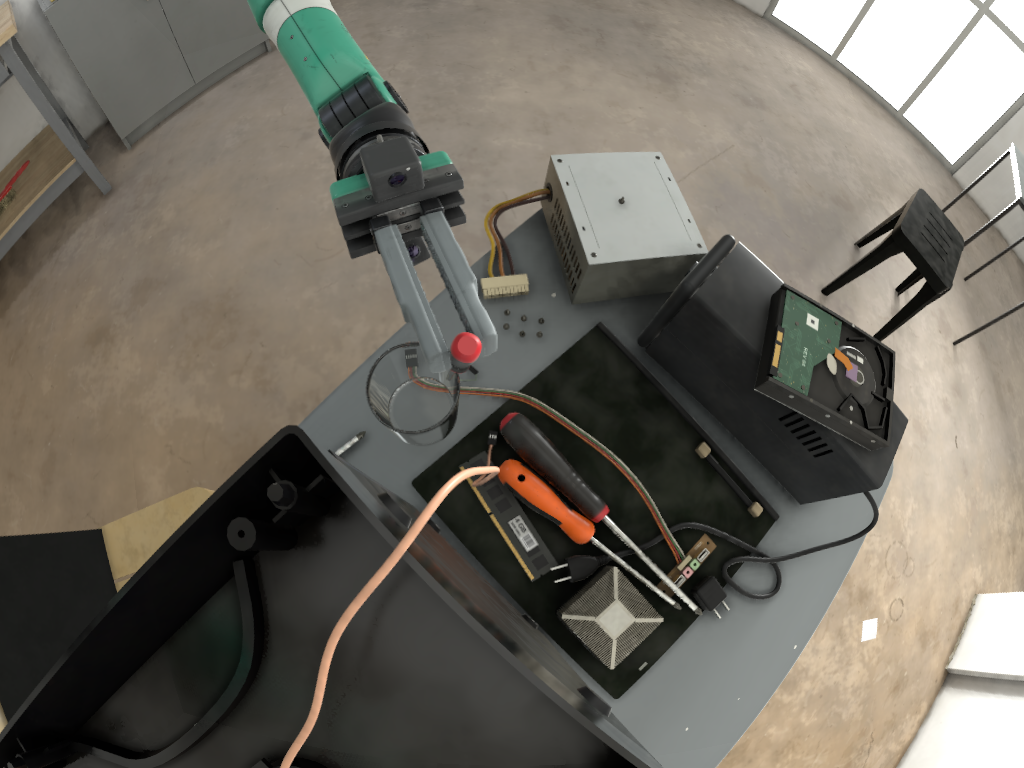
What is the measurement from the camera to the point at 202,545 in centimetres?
12.8

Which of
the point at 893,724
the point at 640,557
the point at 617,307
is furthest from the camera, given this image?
the point at 893,724

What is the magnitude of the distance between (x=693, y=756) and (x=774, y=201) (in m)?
1.860

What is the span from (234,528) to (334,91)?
1.185ft

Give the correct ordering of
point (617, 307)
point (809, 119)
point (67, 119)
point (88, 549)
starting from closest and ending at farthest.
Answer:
point (617, 307)
point (88, 549)
point (67, 119)
point (809, 119)

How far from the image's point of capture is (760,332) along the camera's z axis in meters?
0.392

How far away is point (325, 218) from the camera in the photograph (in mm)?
1407

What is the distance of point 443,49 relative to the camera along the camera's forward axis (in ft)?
5.713

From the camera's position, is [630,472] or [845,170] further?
[845,170]

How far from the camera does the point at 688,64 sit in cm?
187.8

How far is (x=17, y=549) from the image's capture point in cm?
48.9

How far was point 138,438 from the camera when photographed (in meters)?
1.131

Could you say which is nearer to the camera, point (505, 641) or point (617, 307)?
point (505, 641)

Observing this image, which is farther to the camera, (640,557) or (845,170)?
(845,170)

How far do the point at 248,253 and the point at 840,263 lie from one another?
213.4cm

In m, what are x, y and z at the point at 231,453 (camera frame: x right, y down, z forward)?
(-0.757, 0.188, 1.154)

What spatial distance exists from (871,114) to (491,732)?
3344mm

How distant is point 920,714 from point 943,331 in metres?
1.585

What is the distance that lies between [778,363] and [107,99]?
2276mm

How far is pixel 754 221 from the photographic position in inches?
61.83

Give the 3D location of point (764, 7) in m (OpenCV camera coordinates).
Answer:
(1.616, -2.410, 2.154)

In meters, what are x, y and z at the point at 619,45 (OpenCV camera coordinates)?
(0.506, -1.593, 1.866)

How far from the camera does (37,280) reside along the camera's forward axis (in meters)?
1.248
